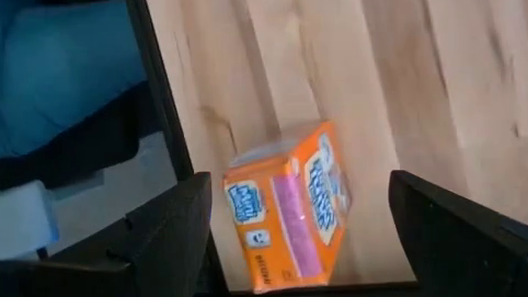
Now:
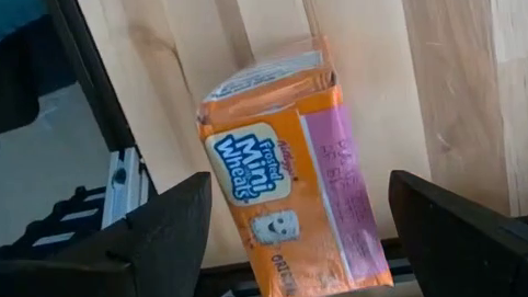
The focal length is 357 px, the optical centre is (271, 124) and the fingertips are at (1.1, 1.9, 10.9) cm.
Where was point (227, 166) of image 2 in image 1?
[233, 201]
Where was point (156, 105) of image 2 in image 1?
[213, 162]
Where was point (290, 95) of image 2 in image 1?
[267, 166]
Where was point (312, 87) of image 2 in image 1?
[278, 162]
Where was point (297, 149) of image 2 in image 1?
[268, 194]
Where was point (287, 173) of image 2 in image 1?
[263, 207]
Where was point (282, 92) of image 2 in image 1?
[263, 164]
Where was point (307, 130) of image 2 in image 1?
[273, 185]
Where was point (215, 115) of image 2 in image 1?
[230, 173]
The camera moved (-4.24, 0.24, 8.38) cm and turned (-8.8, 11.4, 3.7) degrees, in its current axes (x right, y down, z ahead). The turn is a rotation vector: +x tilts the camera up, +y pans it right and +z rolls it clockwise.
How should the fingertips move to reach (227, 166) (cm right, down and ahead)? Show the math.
Same point in image 1: (233, 201)
Lens distortion: small
Corrected for the turn = (233, 201) rotated by (8.8, -11.4, -3.7) degrees = (164, 151)
Shift in x = 164 - 227 = -63 px
Pixels from centre = 164 - 271 = -107 px
Depth = (focal length × move right - pixels from centre × move ahead) / shift = (357 × (-4.24) - (-107) × 8.38) / (-63) = (-1513.68 - (-896.66)) / (-63) = -617.02 / (-63) = 9.8 cm
Right of the camera = (x - centre x) × depth / focal length = (227 - 271) × 9.8 / 357 = -1.2 cm
Down from the camera = (y - centre y) × depth / focal length = (166 - 124) × 9.8 / 357 = 1.2 cm
From the fingertips = (right, down, depth) - fingertips = (-1.2, 1.2, 9.8) - (1.1, 1.9, 10.9) = (-2.3, -0.7, -1.1) cm
Between the fingers? maybe
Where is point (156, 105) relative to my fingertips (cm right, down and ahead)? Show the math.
Same point in image 1: (213, 162)
Lens distortion: small
Corrected for the turn = (213, 162) rotated by (8.8, -11.4, -3.7) degrees = (138, 114)
Shift in x = 138 - 156 = -18 px
Pixels from centre = 138 - 271 = -133 px
Depth = (focal length × move right - pixels from centre × move ahead) / shift = (357 × (-4.24) - (-133) × 8.38) / (-18) = (-1513.68 - (-1114.54)) / (-18) = -399.14 / (-18) = 22.2 cm
Right of the camera = (x - centre x) × depth / focal length = (156 - 271) × 22.2 / 357 = -7.2 cm
Down from the camera = (y - centre y) × depth / focal length = (105 - 124) × 22.2 / 357 = -1.2 cm
From the fingertips = (right, down, depth) - fingertips = (-7.2, -1.2, 22.2) - (1.1, 1.9, 10.9) = (-8.3, -3.1, 11.3) cm
Between the fingers? no
